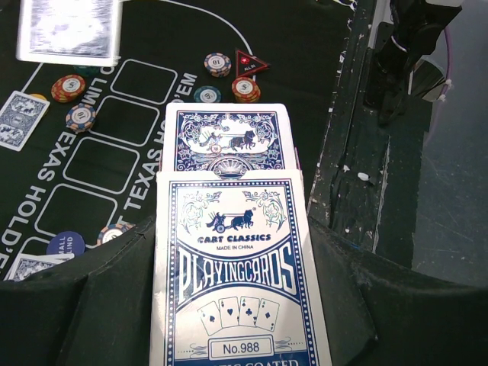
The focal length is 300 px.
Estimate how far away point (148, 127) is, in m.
0.46
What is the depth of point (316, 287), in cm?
6.5
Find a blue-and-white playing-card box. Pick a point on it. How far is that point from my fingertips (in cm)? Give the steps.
Where the fingertips would meet: pixel (234, 221), depth: about 14.9 cm
Blue-and-white playing-card box: pixel (236, 300), depth: about 11.3 cm
Ahead = object depth - fingertip depth = 11.3 - 14.9 = -3.6 cm
Right of the fingertips: about 0.1 cm
Down from the fingertips: about 2.6 cm
Straight-line distance = sqrt(ahead^2 + right^2 + down^2) = sqrt((-3.6)^2 + 0.1^2 + 2.6^2) = 4.4 cm
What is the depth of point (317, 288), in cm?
6.4
